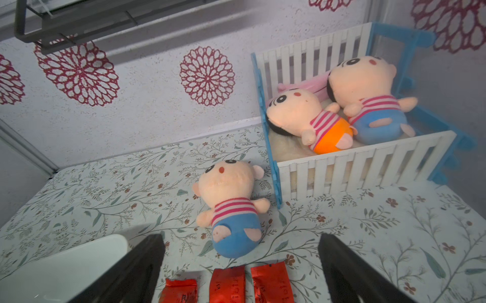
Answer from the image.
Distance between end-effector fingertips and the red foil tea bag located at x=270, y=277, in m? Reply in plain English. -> The separation between the fingertips and the red foil tea bag located at x=270, y=277 measures 0.212 m.
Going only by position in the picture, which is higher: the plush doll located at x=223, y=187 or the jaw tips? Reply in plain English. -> In the picture, the plush doll located at x=223, y=187 appears higher than the jaw tips.
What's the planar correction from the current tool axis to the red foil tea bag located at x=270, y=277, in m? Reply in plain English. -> The alignment correction needed for the red foil tea bag located at x=270, y=277 in gripper coordinates is 0.044 m to the right and 0.188 m down.
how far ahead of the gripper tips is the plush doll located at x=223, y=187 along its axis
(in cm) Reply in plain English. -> Depth-wise, along the approach, the plush doll located at x=223, y=187 lies in front of the fingers by 18.2 cm.
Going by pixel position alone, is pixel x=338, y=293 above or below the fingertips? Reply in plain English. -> Pixel x=338, y=293 appears below the fingertips in the photo.
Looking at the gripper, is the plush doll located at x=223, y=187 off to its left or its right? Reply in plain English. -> For alignment with the plush doll located at x=223, y=187, the direction of travel is left.
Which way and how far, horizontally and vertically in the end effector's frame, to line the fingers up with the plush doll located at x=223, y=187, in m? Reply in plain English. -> To center the plush doll located at x=223, y=187 on the tool axis, the gripper moves 0.034 m to the left and 0.107 m down.
